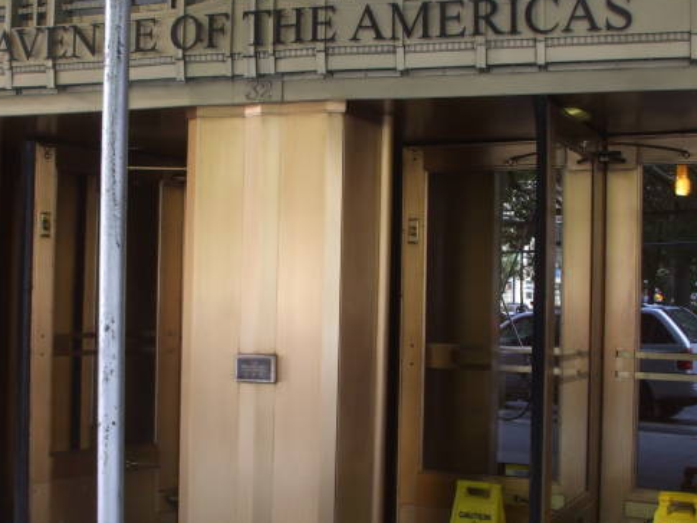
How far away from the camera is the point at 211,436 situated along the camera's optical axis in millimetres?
5525

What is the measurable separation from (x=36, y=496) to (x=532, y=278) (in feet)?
11.3

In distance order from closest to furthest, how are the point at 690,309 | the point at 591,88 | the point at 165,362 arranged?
1. the point at 591,88
2. the point at 690,309
3. the point at 165,362

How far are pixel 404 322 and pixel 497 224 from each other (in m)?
0.84

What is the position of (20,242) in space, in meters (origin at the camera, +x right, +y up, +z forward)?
(-2.19, 0.13, 6.97)

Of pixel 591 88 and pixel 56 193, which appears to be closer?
pixel 591 88

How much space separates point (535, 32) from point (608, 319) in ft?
6.40

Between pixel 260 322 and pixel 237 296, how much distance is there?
0.19 metres

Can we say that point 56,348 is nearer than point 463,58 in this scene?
No

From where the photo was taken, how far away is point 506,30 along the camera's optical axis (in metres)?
5.04

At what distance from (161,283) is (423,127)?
2401 mm

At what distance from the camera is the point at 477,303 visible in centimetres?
658

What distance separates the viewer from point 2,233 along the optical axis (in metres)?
7.79

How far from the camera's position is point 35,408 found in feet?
22.0

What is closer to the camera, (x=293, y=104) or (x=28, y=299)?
(x=293, y=104)

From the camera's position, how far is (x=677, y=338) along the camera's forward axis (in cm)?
602

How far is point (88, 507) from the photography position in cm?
702

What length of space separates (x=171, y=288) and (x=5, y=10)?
232 cm

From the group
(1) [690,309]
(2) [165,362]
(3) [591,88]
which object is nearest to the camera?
(3) [591,88]

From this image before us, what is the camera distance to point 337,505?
210 inches

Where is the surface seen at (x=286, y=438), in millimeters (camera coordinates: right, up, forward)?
(-318, -913, 5408)

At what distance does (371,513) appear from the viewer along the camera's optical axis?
5615mm

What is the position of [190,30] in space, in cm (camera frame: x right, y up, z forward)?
(-83, 121, 552)
